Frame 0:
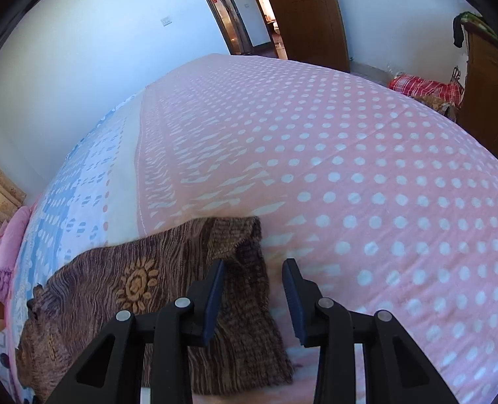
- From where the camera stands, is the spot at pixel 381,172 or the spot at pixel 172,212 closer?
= spot at pixel 381,172
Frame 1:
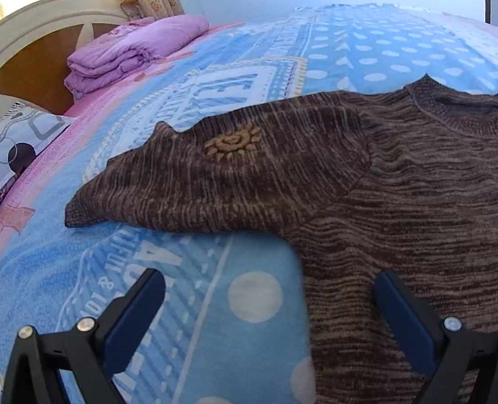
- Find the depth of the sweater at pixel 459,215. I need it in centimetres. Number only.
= 11.5
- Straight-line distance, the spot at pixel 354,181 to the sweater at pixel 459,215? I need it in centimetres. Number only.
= 7.5
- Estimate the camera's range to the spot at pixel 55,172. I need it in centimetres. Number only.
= 33.5
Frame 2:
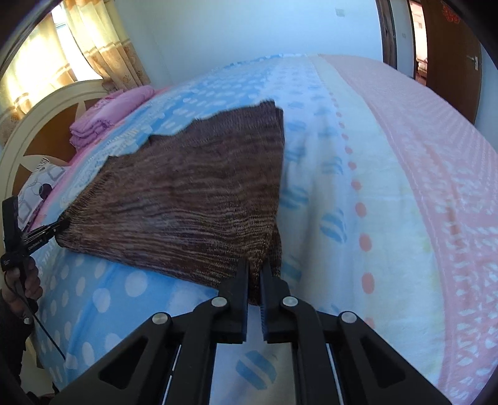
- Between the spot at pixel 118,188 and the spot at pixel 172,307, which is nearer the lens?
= spot at pixel 172,307
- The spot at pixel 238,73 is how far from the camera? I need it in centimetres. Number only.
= 65.1
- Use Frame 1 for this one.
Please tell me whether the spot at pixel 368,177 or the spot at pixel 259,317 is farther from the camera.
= spot at pixel 368,177
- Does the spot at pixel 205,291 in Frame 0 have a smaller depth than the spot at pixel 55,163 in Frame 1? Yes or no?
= Yes.
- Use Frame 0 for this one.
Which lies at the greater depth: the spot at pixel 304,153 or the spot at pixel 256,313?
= spot at pixel 304,153
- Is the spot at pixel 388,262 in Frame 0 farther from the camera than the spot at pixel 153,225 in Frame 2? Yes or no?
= No.
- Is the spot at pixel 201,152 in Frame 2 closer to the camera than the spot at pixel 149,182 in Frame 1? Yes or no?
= No.
